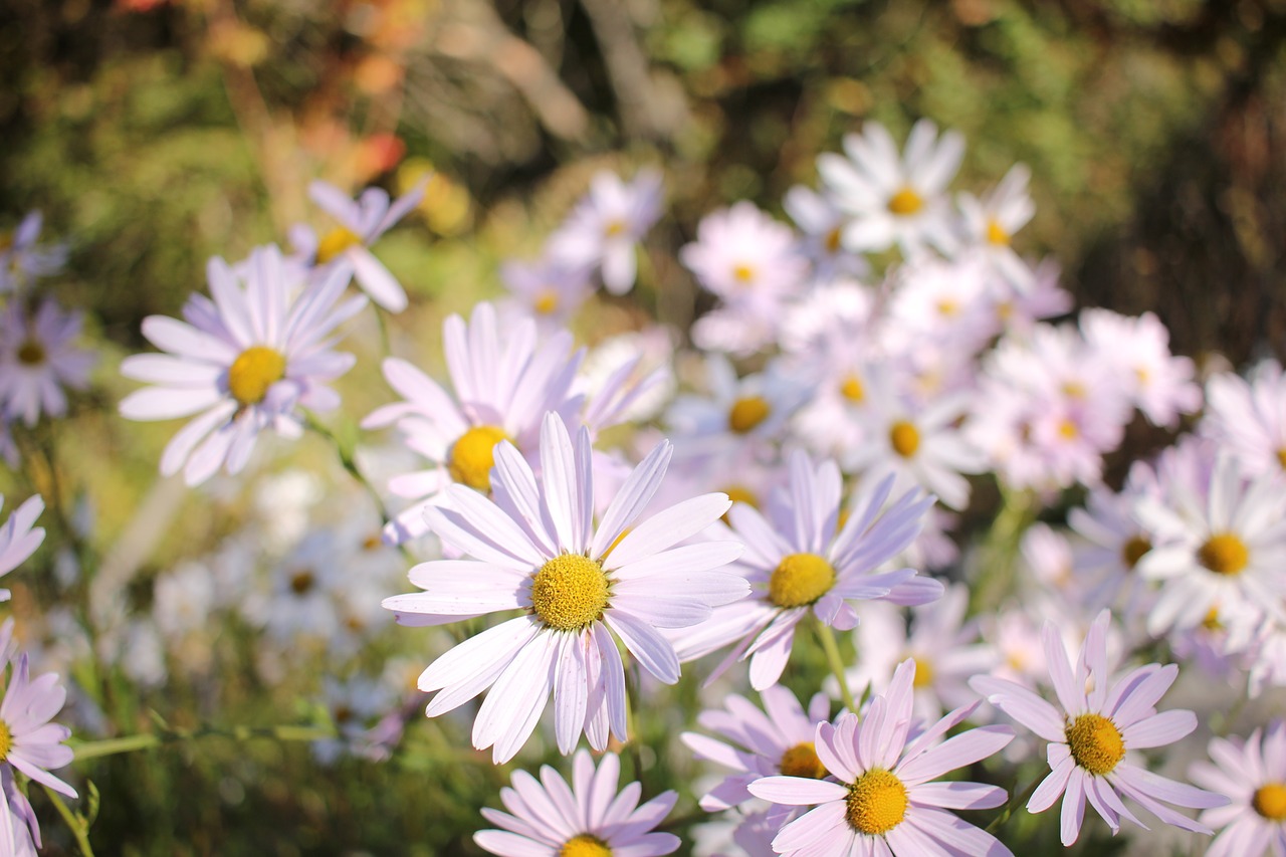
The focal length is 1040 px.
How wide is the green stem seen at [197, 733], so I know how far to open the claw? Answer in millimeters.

2 mm.

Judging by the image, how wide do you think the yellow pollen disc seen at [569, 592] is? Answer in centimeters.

1.3 cm.

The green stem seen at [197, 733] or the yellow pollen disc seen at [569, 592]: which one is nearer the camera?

The yellow pollen disc.

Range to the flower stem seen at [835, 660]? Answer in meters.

0.176 m.

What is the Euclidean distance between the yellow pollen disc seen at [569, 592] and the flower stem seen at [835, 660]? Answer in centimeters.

4.7 cm.

